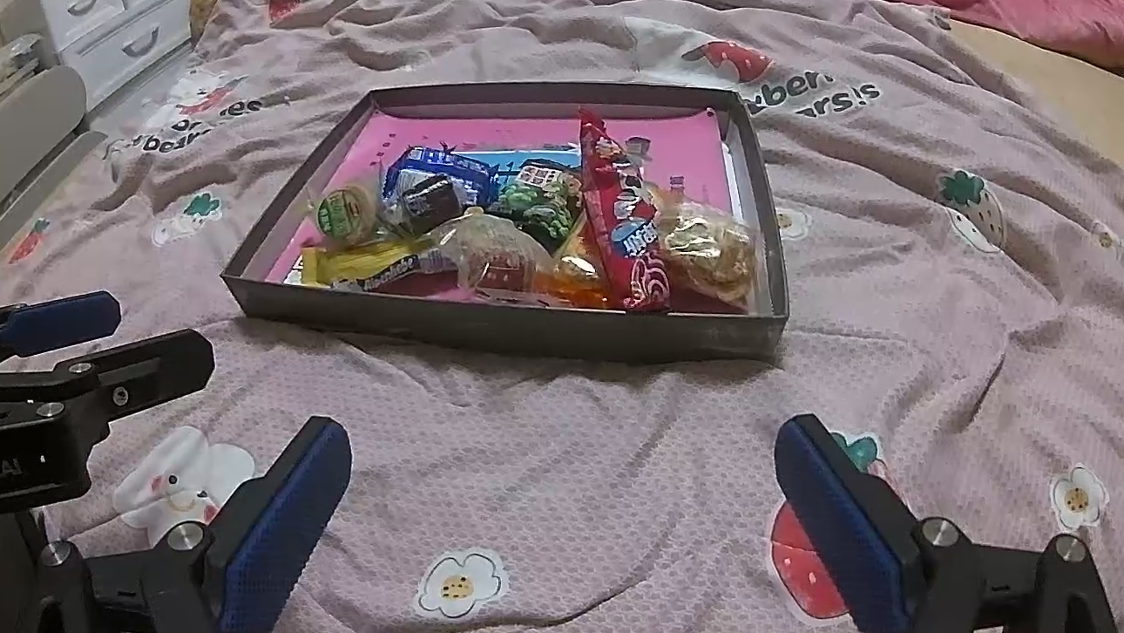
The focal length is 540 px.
### Considering only width, is the long red packet narrow enough to pass between fingers opened to 2.7 inches? Reply YES or NO.
YES.

### Getting the long red packet to the shallow box @ (390, 120) means moving it which way on screen, right or left?
left

### Thinking about the long red packet, would the shallow box @ (390, 120) need to go farther away from the camera or closer to the camera to end up in the same spot?
closer

